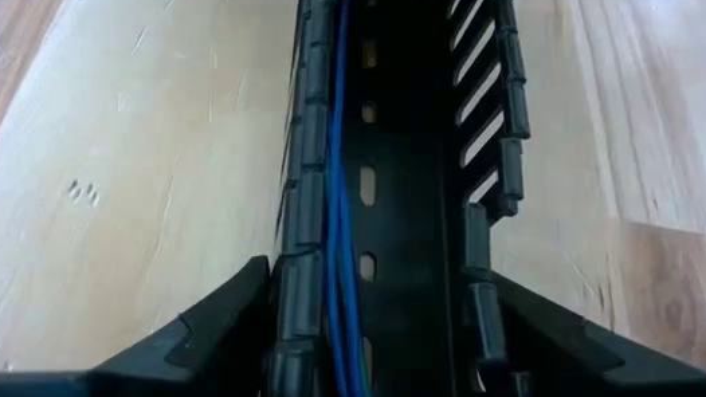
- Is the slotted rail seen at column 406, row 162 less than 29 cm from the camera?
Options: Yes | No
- Yes
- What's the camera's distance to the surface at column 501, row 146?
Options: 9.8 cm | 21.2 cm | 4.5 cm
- 9.8 cm
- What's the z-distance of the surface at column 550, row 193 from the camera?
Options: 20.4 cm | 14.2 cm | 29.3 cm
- 14.2 cm
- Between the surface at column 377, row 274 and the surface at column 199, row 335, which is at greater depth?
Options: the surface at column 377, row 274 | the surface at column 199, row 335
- the surface at column 377, row 274
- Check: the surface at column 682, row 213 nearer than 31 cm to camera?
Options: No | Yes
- Yes
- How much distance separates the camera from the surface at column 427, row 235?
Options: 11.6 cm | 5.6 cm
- 11.6 cm
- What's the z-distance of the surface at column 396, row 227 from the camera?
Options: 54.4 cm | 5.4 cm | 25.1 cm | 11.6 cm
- 11.6 cm
